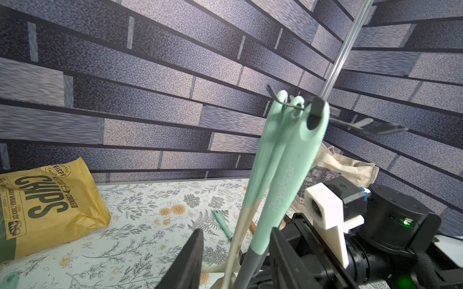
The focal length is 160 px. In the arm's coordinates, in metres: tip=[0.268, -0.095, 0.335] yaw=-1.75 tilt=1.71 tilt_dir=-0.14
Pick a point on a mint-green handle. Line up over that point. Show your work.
Mint-green handle: at (283, 184)
Where the gripper would land: below the picture
Offset right in the picture ≈ 0.030 m
Offset up in the picture ≈ 0.028 m
Picture right, in the arm's axes = (cos(yaw), sin(yaw)) = (cos(-1.75), sin(-1.75)) = (-0.178, -0.984)
Picture up, in the arm's axes = (-sin(yaw), cos(yaw)) = (0.984, -0.178)
Move = offset right × picture right + offset up × picture up = 0.030 × (-0.178, -0.984) + 0.028 × (0.984, -0.178) = (0.022, -0.035) m
Target = tip + move = (0.268, -0.095) + (0.022, -0.035) = (0.290, -0.130) m
Distance to move = √(0.022² + (-0.035)²) = 0.041 m
Lined up before moving (within 0.02 m)? 0.041 ≥ 0.02, so no
